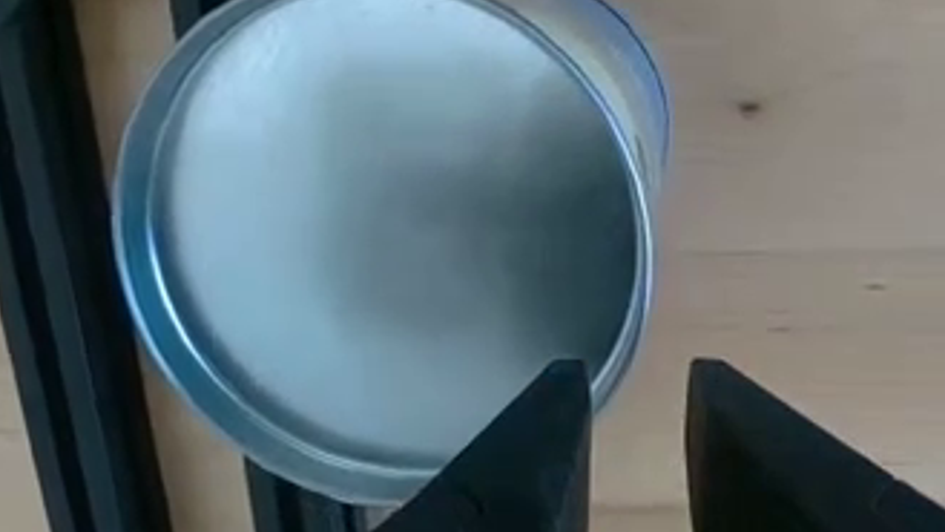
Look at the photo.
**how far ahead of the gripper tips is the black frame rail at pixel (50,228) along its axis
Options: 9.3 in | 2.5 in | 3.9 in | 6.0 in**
3.9 in

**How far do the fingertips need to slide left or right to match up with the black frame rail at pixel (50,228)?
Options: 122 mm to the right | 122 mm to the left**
122 mm to the left

